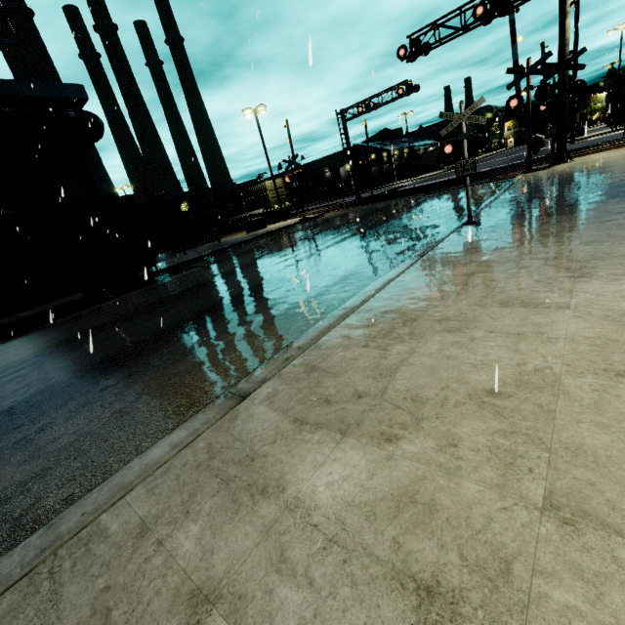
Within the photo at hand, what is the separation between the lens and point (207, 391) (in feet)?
13.7

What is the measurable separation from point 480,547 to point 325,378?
75.1 inches

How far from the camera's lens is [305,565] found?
1646 mm

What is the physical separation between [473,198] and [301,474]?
52.3 feet

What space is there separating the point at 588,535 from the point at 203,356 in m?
4.94

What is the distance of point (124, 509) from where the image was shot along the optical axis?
2.30 m

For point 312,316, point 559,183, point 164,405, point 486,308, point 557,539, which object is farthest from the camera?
point 559,183

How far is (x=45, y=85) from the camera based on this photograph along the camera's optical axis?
54.2 ft

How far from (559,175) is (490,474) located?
15.6 metres

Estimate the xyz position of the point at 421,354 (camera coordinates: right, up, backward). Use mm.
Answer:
(1115, -435, -3199)

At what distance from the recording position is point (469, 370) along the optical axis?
2.78 metres

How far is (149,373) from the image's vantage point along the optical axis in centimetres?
519

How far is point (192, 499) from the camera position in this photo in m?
2.23

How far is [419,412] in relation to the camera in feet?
8.07

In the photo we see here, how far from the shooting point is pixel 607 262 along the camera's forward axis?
4.11 metres

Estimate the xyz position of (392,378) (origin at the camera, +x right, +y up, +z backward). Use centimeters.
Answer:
(75, -62, -296)

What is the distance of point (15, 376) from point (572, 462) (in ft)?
31.4

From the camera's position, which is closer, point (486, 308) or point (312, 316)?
point (486, 308)

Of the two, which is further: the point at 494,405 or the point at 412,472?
the point at 494,405

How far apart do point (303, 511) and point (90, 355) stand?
6.97m

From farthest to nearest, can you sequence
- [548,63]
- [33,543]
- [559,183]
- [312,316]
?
[548,63], [559,183], [312,316], [33,543]

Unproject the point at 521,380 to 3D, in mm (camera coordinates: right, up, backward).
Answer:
(1680, -544, -2506)
